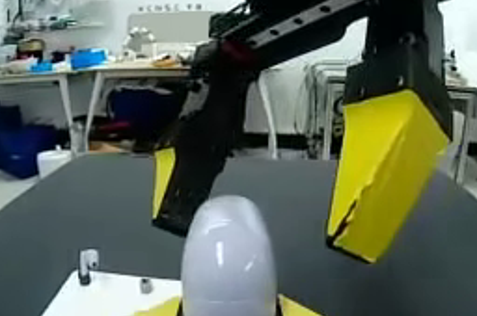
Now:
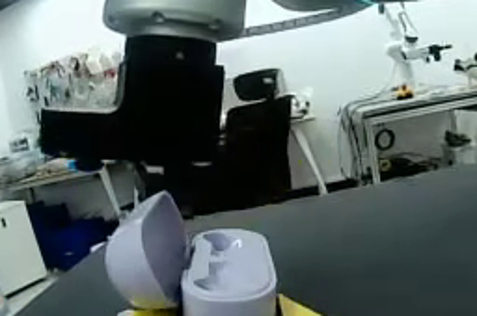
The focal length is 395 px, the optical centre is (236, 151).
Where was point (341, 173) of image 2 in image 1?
[294, 127]
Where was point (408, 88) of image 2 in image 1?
hidden
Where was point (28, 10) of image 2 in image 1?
out of view
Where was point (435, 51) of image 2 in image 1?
hidden
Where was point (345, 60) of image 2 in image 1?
hidden
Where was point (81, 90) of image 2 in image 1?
out of view
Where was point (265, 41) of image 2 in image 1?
out of view
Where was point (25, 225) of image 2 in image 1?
out of view
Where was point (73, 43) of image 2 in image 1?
out of view
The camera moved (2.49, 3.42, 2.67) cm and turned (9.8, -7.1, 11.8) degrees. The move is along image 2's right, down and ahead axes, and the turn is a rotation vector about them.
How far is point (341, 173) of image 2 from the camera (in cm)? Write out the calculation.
In image 1: (294, 127)
Lens distortion: small
Without the rotation = (294, 127) rotated by (-9.8, 7.1, -11.8) degrees = (346, 178)
Shift in x = 346 − 341 = 5 px, too small to triangulate
Depth by eye ≈ 294.4 cm
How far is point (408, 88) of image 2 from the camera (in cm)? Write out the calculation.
In image 1: hidden, so can't triangulate
Depth by eye ≈ 243.5 cm
